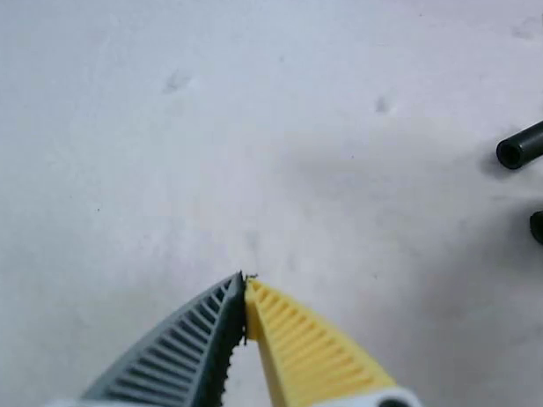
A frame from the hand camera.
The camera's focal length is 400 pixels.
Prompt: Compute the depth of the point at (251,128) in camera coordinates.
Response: 9.8 in.

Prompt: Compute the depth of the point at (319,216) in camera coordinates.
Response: 8.4 in.

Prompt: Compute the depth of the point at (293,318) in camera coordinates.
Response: 4.3 in.

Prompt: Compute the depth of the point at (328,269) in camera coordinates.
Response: 7.7 in.

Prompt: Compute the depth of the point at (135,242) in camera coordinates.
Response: 8.2 in.

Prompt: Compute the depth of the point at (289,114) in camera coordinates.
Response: 10.0 in.

